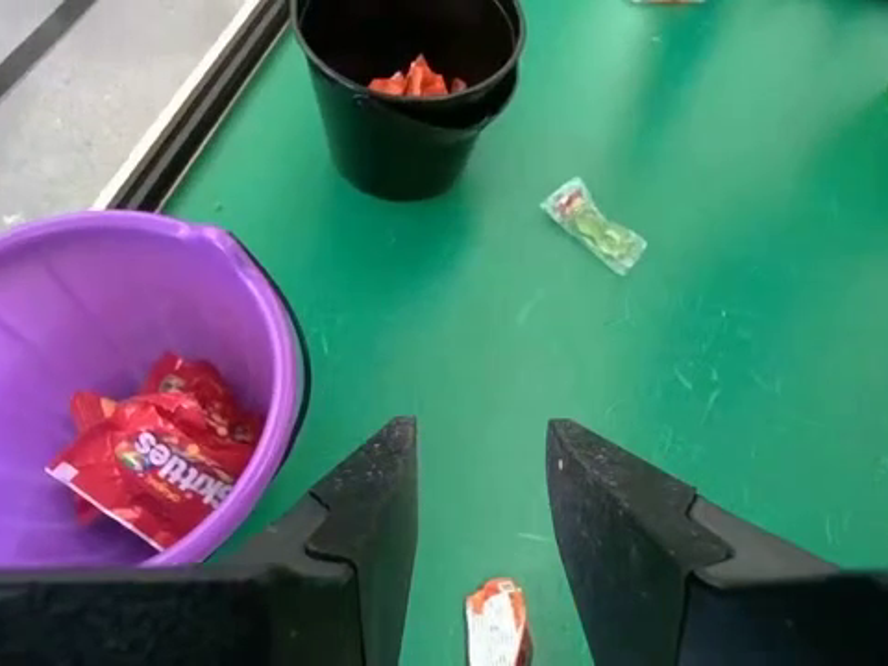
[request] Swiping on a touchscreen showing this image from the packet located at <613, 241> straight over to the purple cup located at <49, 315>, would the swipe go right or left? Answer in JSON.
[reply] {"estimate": "left"}
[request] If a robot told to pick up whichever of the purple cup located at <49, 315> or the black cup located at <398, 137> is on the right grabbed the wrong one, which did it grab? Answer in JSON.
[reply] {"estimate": "the purple cup"}
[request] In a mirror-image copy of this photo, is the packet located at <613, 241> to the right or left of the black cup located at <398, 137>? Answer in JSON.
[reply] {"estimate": "left"}
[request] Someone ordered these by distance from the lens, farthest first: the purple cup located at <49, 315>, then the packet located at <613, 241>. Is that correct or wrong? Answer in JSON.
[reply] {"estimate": "wrong"}
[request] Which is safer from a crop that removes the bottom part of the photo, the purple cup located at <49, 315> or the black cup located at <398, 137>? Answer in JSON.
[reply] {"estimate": "the black cup"}
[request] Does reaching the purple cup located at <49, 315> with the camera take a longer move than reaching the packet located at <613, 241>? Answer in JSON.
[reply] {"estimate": "no"}
